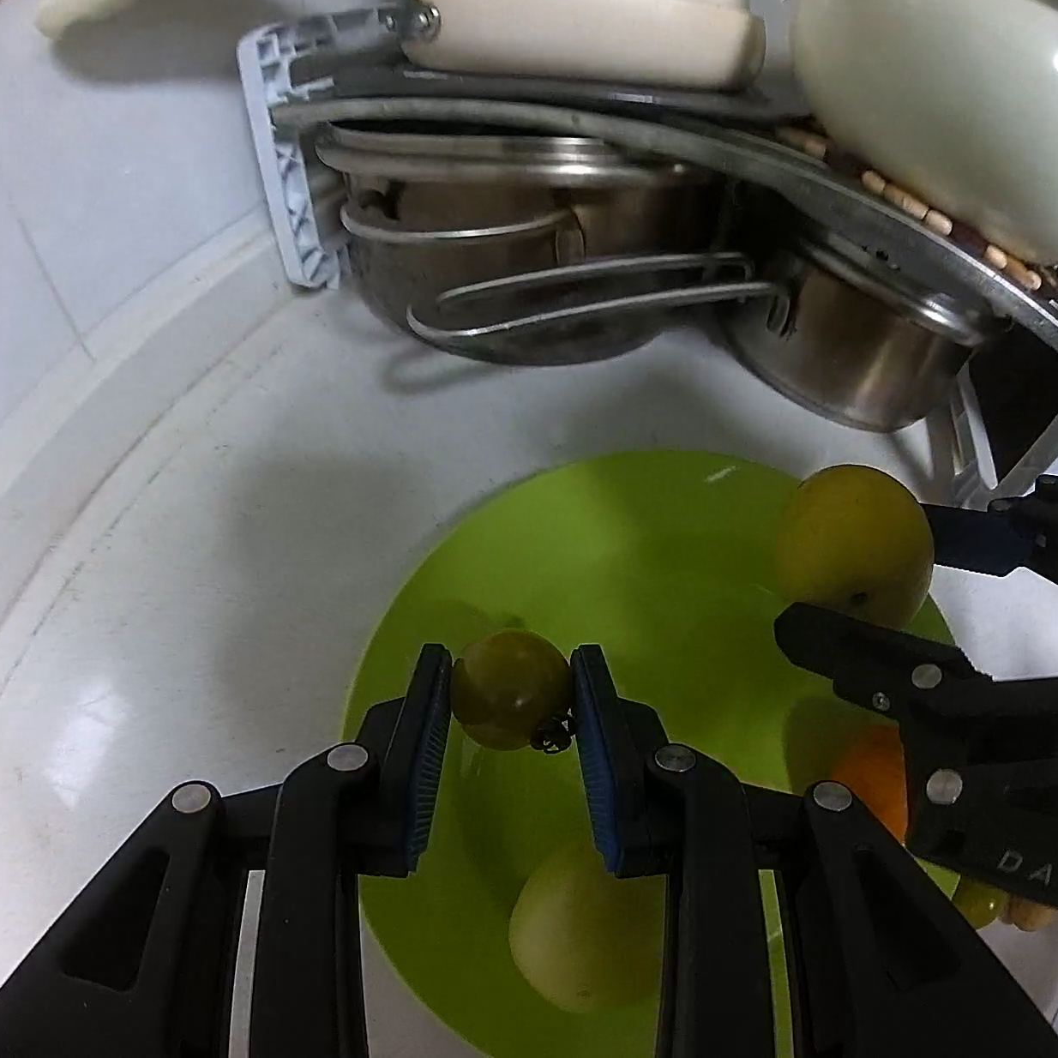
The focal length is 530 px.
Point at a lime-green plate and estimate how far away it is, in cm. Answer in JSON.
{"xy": [653, 562], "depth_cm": 18.2}
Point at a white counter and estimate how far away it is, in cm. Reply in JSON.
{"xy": [87, 630], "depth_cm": 16.8}
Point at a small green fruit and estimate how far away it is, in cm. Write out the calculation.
Location: (509, 690)
Opposite edges: (510, 750), (514, 628)
Apparent size = sqrt((514 - 510)^2 + (750 - 628)^2) = 122 px
True size: about 2.6 cm
Depth = focal length * true size / apparent size = 530 * 2.6 / 122 = 11.3 cm
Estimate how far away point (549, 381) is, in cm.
24.2
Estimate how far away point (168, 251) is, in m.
0.202
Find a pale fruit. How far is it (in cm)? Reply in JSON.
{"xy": [576, 930], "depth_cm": 8.6}
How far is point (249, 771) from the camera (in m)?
0.146
